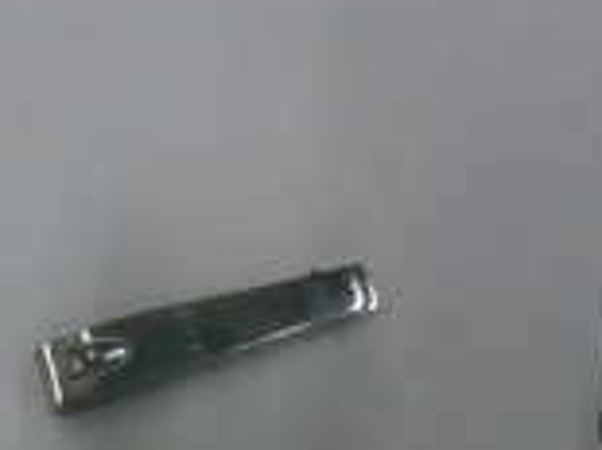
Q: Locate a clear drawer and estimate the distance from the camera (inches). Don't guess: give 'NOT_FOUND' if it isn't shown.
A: NOT_FOUND
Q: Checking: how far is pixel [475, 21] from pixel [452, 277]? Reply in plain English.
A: Pixel [475, 21] and pixel [452, 277] sit about 2.2 inches from each other.
